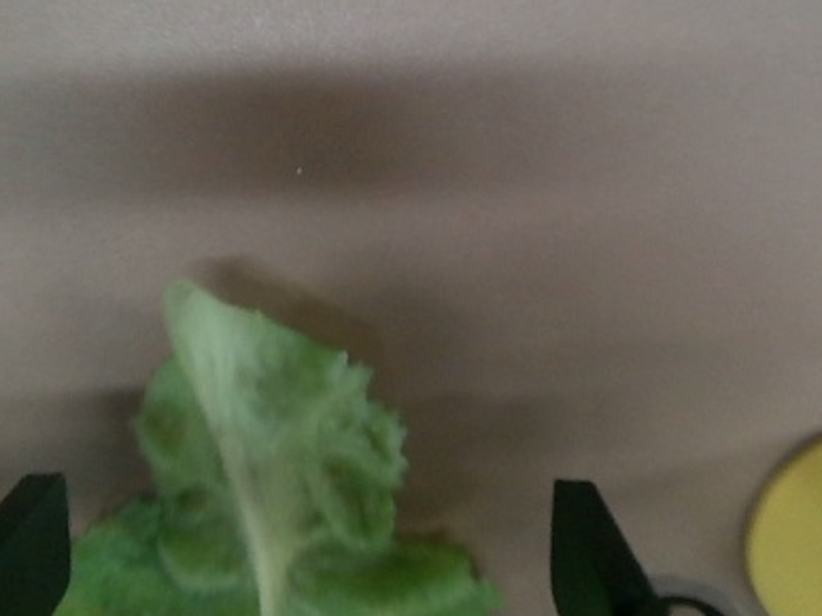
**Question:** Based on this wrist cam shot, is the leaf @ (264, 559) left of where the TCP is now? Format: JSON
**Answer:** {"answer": true}

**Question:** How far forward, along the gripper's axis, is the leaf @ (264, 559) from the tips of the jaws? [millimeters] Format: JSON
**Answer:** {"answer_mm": 17}

